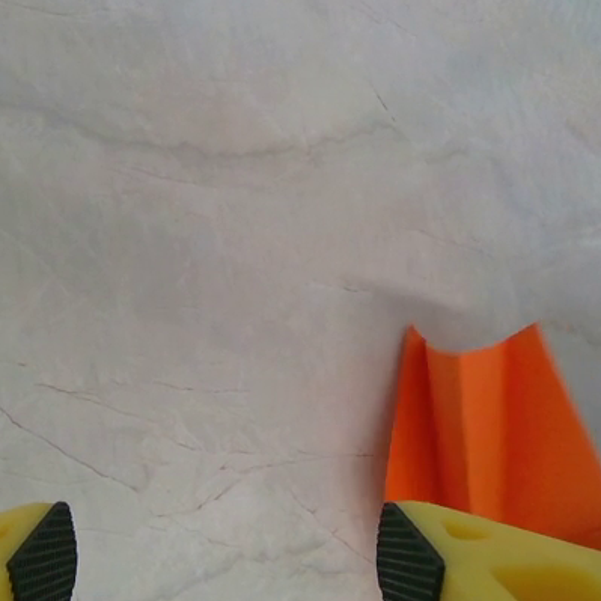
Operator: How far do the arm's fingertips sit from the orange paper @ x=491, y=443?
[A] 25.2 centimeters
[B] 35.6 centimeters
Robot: [A]
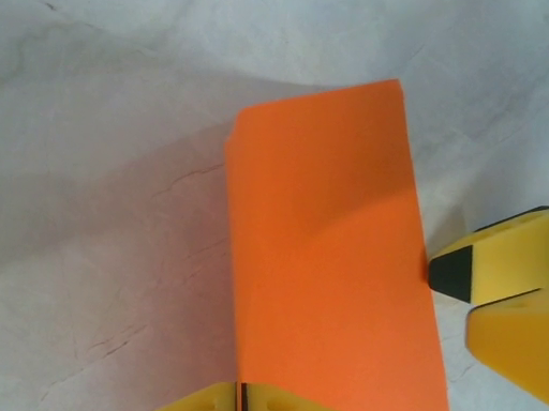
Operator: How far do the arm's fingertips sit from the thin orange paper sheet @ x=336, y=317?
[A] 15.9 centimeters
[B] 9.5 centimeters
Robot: [B]
